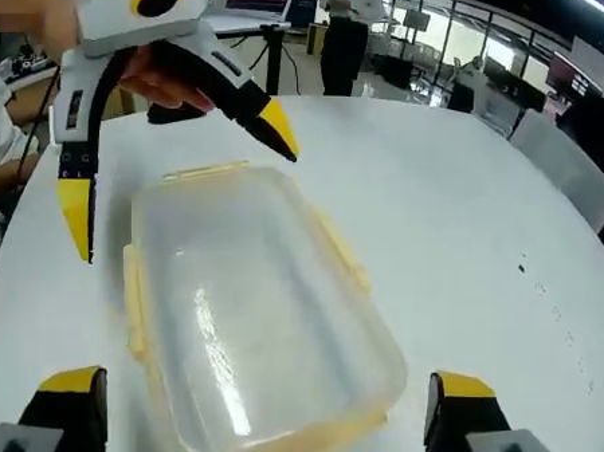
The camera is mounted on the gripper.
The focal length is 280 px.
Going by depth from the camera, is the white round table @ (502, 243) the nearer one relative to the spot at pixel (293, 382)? No.
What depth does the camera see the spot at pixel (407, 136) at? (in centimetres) Close to 48.9 cm.
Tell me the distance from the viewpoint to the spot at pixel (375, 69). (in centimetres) Around 396.7 cm.
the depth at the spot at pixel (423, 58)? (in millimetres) Its depth is about 3809 mm.
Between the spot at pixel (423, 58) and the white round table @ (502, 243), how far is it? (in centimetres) Approximately 483.7 cm.
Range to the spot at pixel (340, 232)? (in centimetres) Looks like 27.0 cm.
